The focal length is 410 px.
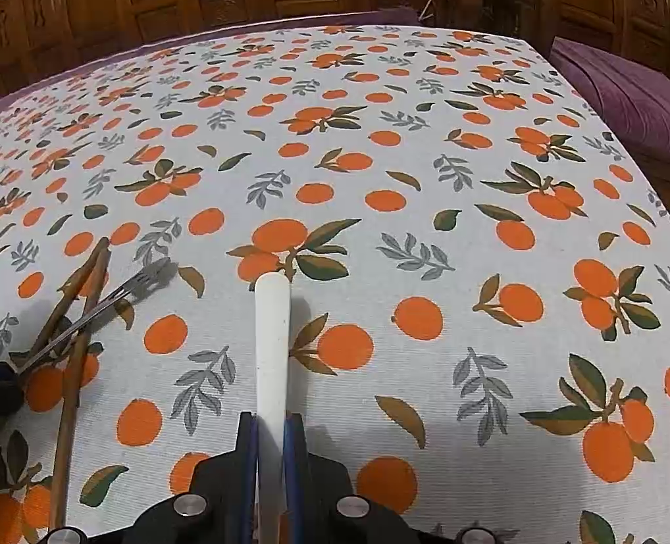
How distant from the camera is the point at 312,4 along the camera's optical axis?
0.956 metres

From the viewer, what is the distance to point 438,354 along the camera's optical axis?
6.04 inches

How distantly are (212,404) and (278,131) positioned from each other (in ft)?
0.665

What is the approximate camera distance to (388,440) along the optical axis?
0.131 meters

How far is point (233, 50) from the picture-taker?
1.452 ft

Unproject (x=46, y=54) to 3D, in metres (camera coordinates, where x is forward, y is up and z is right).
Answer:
(1.046, 0.856, -0.988)

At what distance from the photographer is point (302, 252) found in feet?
0.636

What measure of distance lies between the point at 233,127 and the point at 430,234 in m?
0.176

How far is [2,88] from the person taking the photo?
1111 mm

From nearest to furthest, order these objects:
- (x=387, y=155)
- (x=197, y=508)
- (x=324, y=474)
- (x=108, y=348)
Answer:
(x=197, y=508)
(x=324, y=474)
(x=108, y=348)
(x=387, y=155)

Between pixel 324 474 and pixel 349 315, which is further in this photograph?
pixel 349 315

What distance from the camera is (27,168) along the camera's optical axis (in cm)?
31.0

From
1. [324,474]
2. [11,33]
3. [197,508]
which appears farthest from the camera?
[11,33]

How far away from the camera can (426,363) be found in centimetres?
15.1

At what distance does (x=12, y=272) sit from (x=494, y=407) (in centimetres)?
28.5

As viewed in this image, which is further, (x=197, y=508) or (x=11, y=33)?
(x=11, y=33)

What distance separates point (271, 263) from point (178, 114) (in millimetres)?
219

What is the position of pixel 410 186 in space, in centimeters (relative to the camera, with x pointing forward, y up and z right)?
(22.4, 4.9, 4.3)

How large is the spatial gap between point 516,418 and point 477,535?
0.260 ft

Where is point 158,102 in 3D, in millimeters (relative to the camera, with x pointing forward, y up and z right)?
(355, 177, -168)

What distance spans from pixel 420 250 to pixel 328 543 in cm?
14.5

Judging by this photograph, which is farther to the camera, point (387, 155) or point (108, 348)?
point (387, 155)

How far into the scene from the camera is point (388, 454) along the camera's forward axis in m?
0.128
